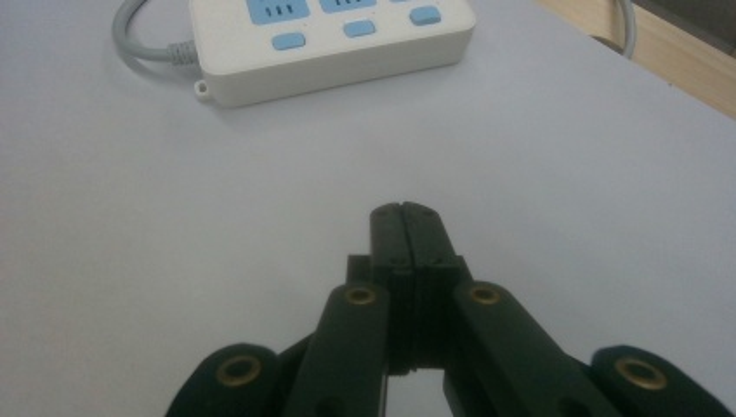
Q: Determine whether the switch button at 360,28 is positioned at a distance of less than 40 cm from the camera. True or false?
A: true
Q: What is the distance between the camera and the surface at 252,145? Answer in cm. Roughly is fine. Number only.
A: 22
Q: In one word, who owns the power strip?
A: Unknown
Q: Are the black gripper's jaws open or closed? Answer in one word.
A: Closed
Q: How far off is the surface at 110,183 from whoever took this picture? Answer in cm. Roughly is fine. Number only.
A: 20
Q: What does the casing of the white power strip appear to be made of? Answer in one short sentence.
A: It appears to be made of plastic.
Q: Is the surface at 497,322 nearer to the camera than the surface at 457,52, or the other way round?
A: surface at 497,322
